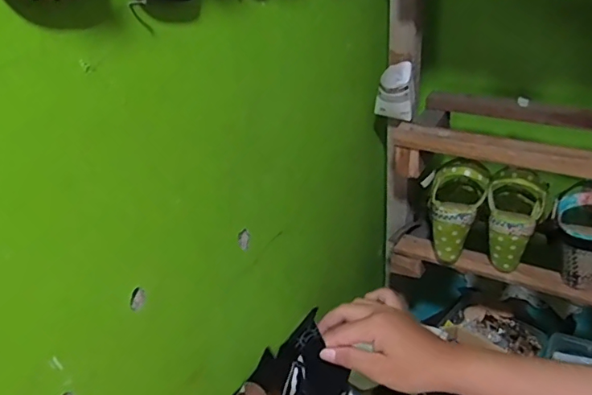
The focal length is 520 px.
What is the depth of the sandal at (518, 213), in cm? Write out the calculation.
Opposite edges: (522, 168), (506, 273)
Real size ≈ 15.1 cm
Size in pixels = √((522 − 506)² + (273 − 168)²) = 106 px
Depth = focal length × real size / size in pixels = 520 × 15.1 / 106 = 74.1 cm
